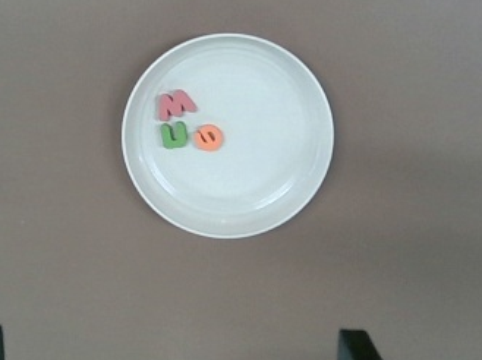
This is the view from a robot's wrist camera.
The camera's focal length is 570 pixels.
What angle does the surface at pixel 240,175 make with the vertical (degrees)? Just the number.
89
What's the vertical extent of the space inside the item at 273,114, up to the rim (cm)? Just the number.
2
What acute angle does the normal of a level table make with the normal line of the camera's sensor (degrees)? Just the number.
18
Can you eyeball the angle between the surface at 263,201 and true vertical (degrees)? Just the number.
67
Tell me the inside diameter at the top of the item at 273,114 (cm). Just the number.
19
